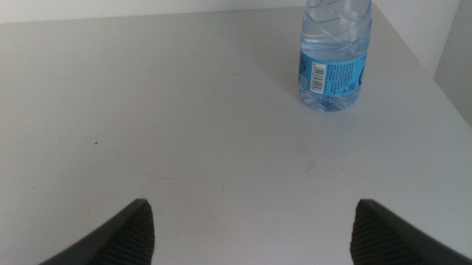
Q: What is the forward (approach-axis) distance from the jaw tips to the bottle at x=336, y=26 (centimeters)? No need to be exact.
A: About 21 cm.
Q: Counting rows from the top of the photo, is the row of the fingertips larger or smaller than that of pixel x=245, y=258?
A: Smaller.
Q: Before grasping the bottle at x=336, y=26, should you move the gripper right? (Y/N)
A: Y.
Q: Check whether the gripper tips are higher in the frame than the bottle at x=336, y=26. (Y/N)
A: N.
